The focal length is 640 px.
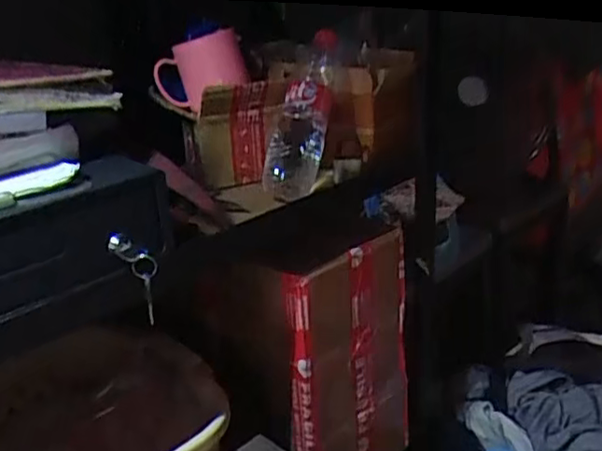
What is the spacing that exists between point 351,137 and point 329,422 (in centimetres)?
39.4

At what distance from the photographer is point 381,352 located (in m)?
0.937

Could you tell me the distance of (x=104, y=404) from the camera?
2.859 feet

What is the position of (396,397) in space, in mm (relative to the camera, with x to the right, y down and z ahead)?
(142, 256, 950)

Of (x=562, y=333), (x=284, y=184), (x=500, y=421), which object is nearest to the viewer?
(x=284, y=184)

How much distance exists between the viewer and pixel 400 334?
95.3cm

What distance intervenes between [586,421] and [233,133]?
30.55 inches

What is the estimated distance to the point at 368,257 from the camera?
0.867 meters

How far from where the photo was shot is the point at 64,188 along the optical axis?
52.8 centimetres

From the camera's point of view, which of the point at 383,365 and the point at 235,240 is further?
the point at 383,365

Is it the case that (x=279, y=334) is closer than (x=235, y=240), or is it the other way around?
(x=235, y=240)

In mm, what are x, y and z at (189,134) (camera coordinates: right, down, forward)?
(-143, -116, 814)

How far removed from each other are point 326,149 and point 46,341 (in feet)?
1.403

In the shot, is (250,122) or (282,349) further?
(282,349)

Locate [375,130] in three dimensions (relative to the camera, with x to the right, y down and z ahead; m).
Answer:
(0.095, -0.121, 0.815)

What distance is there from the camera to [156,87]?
798 mm

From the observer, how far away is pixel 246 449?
0.764 m

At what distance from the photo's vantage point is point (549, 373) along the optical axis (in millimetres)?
1194

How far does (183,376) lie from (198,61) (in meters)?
0.409

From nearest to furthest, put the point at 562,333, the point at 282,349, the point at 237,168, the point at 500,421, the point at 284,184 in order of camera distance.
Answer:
the point at 284,184 → the point at 237,168 → the point at 282,349 → the point at 500,421 → the point at 562,333

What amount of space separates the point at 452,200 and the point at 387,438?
1.269 feet

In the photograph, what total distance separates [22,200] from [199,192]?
0.218 m

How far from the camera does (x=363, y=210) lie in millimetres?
1001
